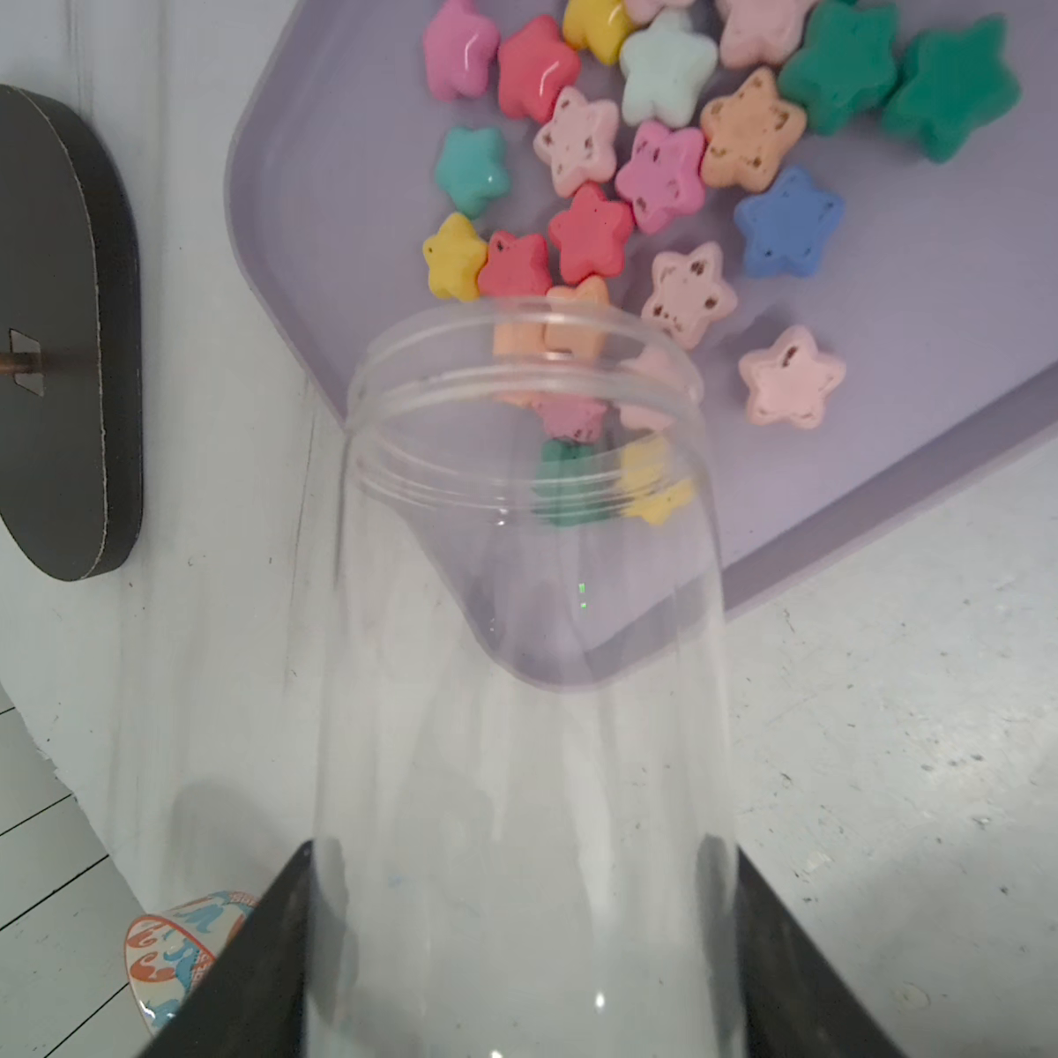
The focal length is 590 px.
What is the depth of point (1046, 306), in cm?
12.7
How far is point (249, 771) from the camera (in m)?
0.304
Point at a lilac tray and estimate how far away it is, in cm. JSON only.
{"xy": [1006, 304], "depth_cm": 13.0}
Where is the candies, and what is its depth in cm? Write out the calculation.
Pixel: (658, 176)
Edge pixels: (615, 178), (700, 176)
Size in the image = √((700 − 615)² + (178 − 176)²) = 85 px
Real size ≈ 2.0 cm
Distance = focal length × real size / size in the image = 590 × 2.0 / 85 = 13.9 cm
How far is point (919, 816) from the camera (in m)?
0.166
